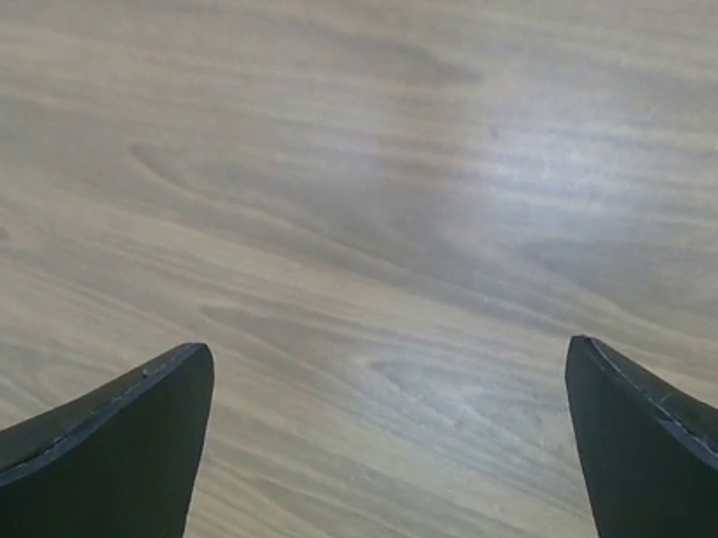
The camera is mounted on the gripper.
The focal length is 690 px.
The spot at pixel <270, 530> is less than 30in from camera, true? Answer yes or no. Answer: yes
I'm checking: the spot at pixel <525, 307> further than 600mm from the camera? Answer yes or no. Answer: no
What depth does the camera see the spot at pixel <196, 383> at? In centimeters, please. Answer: 14.1cm
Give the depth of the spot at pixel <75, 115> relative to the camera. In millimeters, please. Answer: 388mm
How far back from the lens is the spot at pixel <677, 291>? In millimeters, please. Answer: 244mm
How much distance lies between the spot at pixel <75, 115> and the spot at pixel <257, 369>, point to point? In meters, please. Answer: 0.179m
